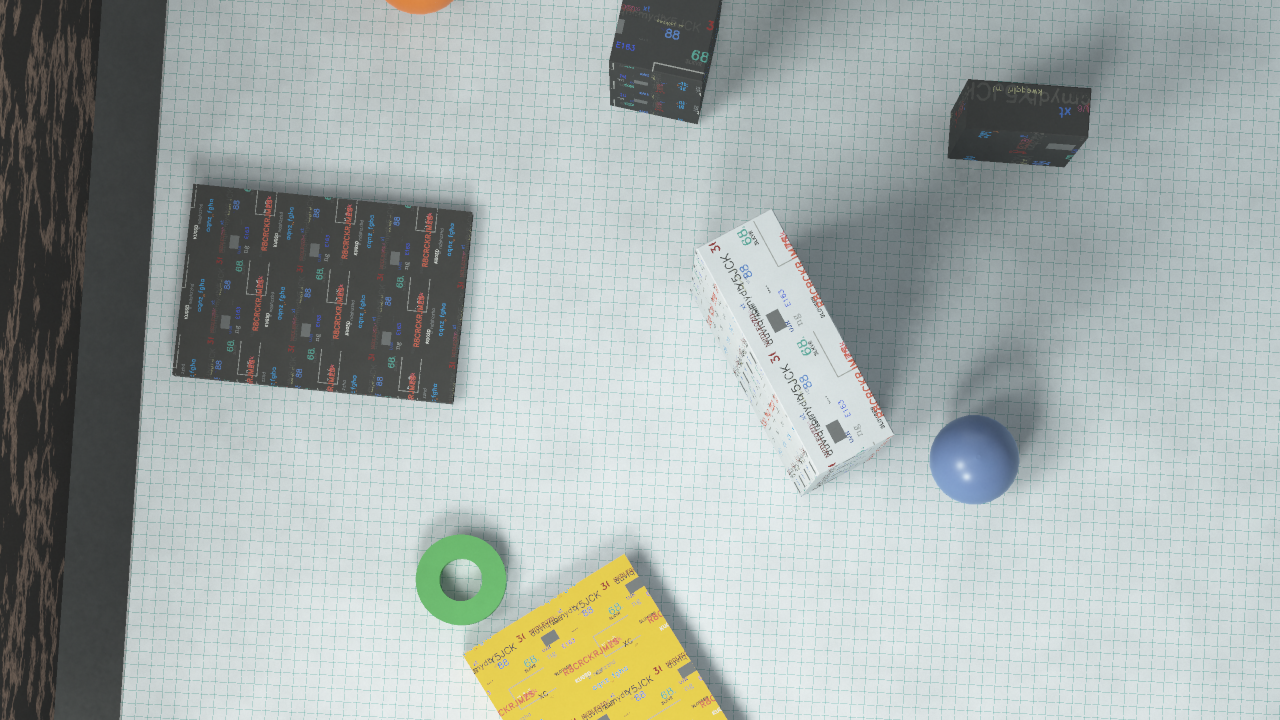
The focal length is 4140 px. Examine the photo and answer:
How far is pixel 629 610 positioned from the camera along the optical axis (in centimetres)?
307.7

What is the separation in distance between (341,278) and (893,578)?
0.47m

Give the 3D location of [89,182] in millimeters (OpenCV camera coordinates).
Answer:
(-515, -166, 3869)

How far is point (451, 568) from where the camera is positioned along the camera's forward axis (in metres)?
3.10

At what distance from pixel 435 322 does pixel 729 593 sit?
0.30 m

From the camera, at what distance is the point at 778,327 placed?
110.97 inches

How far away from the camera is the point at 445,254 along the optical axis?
3.10 meters

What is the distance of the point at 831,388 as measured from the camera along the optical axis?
2.81 meters

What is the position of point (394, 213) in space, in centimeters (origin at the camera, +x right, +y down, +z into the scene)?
(-18.4, -11.0, 310.5)

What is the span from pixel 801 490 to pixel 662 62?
353 mm

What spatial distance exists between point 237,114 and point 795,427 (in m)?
0.57

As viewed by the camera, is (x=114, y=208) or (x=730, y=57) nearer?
(x=730, y=57)

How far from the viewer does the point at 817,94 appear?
3131 millimetres

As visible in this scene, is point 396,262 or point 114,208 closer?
point 396,262

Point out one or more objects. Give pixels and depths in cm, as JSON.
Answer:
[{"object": "book", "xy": [323, 294], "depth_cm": 310.0}]

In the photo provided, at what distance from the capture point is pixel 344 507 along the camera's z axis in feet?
10.19

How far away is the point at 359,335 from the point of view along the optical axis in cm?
309.8

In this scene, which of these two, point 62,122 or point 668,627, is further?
point 62,122
